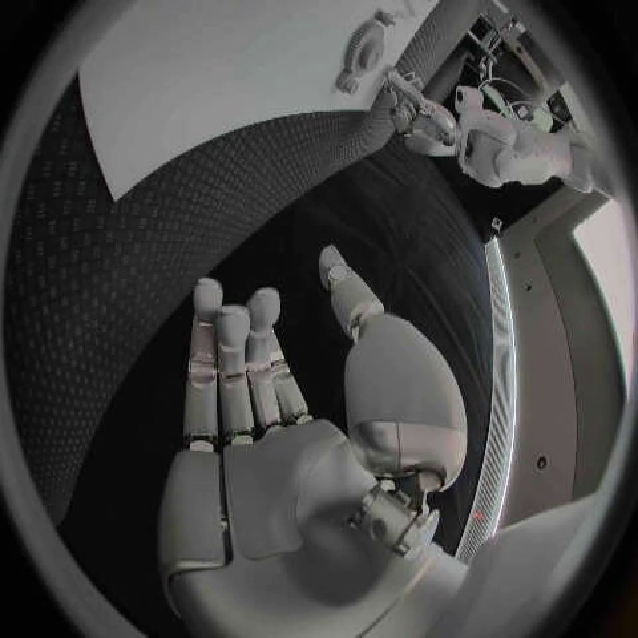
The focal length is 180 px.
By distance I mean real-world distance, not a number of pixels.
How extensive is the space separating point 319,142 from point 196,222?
0.671 ft

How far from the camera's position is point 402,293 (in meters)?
0.798

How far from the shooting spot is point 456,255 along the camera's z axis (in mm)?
1220

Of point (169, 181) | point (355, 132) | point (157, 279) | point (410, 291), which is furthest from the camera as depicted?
point (410, 291)

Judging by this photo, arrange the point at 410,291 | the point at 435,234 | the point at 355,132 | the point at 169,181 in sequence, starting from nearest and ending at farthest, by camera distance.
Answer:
1. the point at 169,181
2. the point at 355,132
3. the point at 410,291
4. the point at 435,234

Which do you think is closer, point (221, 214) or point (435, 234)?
point (221, 214)

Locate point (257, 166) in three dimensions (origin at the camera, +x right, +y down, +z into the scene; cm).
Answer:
(-6.2, -13.2, 16.3)

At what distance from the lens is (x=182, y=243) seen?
139mm

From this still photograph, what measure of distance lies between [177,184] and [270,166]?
0.381 feet

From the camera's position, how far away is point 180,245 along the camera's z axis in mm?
137

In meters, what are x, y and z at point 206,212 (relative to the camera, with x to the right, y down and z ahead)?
(-0.104, -0.082, 0.144)

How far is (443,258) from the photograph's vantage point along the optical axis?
1083mm

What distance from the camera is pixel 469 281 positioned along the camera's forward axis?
4.053 feet

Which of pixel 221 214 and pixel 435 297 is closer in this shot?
pixel 221 214

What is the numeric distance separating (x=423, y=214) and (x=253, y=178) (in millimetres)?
1410

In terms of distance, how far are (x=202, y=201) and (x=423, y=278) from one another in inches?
41.66

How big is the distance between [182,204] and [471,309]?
1702 mm

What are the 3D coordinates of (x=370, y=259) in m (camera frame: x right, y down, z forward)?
(0.249, -0.210, 0.768)

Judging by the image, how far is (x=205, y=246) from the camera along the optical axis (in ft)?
0.567

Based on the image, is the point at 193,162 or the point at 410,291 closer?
the point at 193,162

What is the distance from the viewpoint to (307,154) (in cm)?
22.6

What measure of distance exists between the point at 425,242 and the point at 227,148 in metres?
1.258

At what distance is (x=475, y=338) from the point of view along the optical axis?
1056 millimetres
